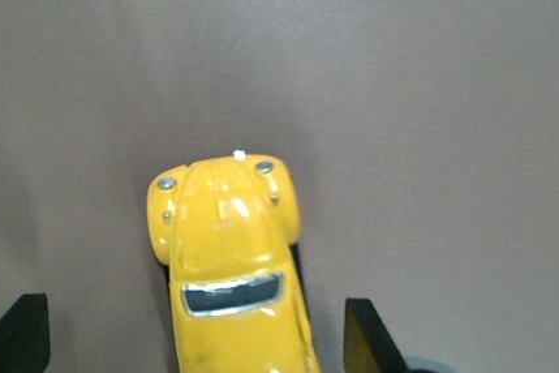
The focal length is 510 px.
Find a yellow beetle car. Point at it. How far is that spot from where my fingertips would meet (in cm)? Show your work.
Where the fingertips would meet: at (200, 308), depth: about 16.4 cm
Yellow beetle car: at (223, 217), depth: about 15.0 cm
Ahead = object depth - fingertip depth = 15.0 - 16.4 = -1.4 cm
Right of the fingertips: about 0.8 cm
Down from the fingertips: about -3.2 cm
Distance = sqrt(ahead^2 + right^2 + down^2) = sqrt((-1.4)^2 + 0.8^2 + (-3.2)^2) = 3.6 cm
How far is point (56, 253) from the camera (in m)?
0.172
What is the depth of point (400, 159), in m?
0.175
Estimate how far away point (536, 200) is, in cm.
17.7
